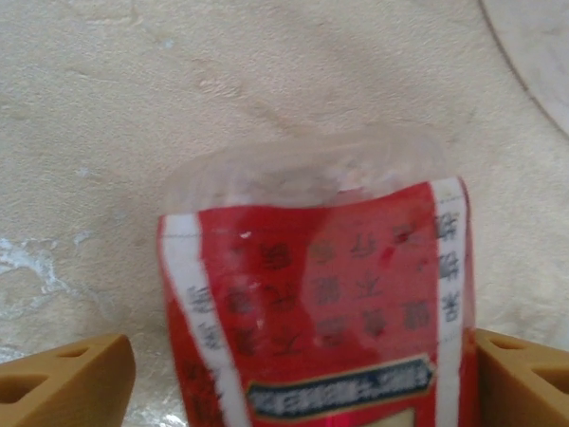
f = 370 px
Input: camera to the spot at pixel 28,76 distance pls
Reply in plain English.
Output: Measured from the camera, the spot at pixel 28,76 is 101 millimetres away.
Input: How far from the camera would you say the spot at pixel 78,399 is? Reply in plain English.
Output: Looking through the camera, the spot at pixel 78,399 is about 72 millimetres away.
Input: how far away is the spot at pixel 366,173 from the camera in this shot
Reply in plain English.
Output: Looking through the camera, the spot at pixel 366,173 is about 111 millimetres away.
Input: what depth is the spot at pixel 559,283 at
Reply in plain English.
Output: From where the picture was taken, the spot at pixel 559,283 is about 124 millimetres away.
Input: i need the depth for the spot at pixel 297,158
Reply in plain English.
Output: The spot at pixel 297,158 appears at a camera distance of 109 millimetres.
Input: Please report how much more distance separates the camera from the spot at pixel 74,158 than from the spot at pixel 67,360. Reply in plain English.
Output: The difference in camera distance, the spot at pixel 74,158 minus the spot at pixel 67,360, is 26 millimetres.
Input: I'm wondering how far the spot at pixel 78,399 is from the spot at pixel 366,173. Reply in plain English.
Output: The distance from the spot at pixel 366,173 to the spot at pixel 78,399 is 90 millimetres.
